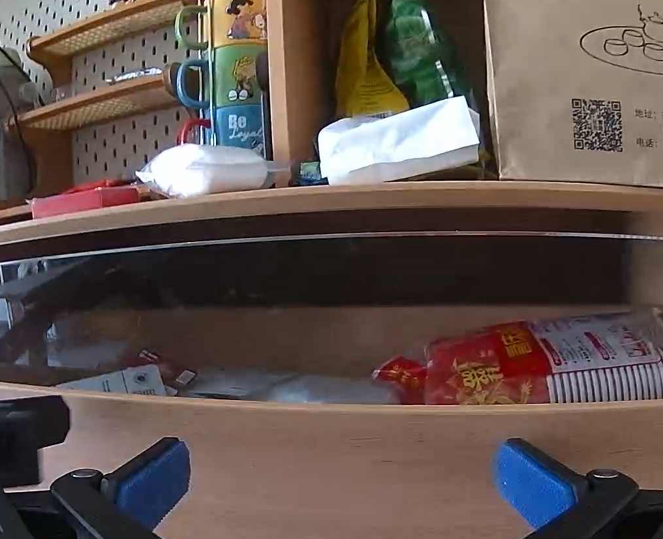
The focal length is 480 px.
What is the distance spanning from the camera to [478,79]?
500 millimetres

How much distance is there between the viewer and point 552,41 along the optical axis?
0.25 meters

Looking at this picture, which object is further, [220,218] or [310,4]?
[310,4]

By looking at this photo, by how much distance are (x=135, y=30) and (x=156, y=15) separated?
0.07 metres

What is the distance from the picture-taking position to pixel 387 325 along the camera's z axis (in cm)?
47.9

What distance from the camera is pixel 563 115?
0.844 ft

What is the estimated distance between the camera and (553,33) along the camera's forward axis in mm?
250

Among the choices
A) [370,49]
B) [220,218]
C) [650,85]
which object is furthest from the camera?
[370,49]

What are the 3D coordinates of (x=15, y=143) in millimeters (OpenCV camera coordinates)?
(-471, -203, 609)

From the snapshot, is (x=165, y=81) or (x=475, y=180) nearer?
(x=475, y=180)

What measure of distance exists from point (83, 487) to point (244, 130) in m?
0.49

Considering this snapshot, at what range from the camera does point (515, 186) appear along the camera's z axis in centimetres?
27.1

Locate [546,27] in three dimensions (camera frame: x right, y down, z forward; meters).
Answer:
(0.127, -0.150, 0.250)

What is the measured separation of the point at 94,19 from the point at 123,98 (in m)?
0.15

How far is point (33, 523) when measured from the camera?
0.07 meters

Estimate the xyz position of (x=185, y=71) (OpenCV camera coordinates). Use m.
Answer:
(-0.163, -0.227, 0.507)

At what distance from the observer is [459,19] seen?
57.3 centimetres

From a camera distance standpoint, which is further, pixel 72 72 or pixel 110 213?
pixel 72 72

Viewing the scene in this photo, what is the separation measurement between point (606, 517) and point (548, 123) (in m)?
0.25

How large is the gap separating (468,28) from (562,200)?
1.354 feet

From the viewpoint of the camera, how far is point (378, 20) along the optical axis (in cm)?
48.2

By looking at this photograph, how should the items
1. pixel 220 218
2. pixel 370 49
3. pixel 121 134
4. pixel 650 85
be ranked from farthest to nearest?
pixel 121 134 > pixel 370 49 > pixel 220 218 > pixel 650 85

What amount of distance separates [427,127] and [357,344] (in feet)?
0.82
